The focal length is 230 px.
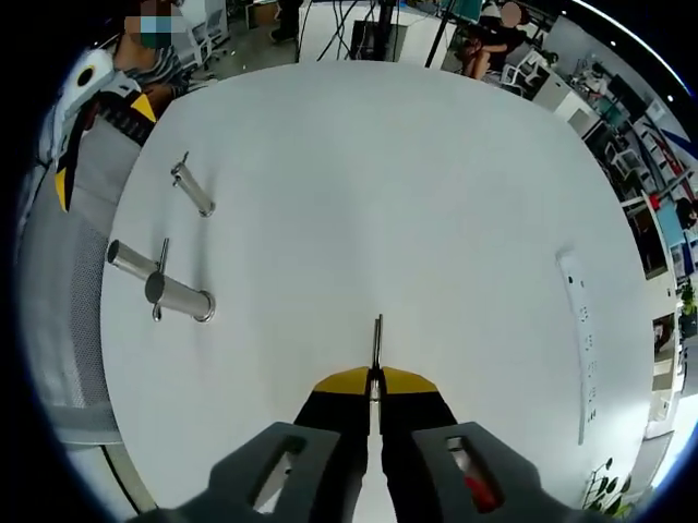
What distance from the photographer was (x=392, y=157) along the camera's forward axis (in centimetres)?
22.6

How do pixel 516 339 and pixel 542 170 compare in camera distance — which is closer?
pixel 516 339

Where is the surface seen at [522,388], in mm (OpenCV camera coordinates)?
(155, 119, 163)

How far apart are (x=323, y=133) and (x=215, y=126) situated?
0.521 feet

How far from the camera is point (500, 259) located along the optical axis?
0.668ft

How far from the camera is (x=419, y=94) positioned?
28.8 centimetres

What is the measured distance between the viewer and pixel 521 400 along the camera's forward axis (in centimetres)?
15.9

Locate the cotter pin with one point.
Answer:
[378, 343]

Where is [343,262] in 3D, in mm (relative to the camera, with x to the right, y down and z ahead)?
(-17, -4, 182)

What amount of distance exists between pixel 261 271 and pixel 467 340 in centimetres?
17.8

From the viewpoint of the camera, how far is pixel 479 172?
24.0cm

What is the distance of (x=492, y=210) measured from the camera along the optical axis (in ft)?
0.732

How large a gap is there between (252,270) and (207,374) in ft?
0.310

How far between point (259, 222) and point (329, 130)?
0.138 m

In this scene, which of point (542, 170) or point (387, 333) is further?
point (542, 170)

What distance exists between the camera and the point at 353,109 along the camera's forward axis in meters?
0.250

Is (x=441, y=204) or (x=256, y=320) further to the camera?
(x=441, y=204)

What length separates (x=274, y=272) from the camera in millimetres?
172
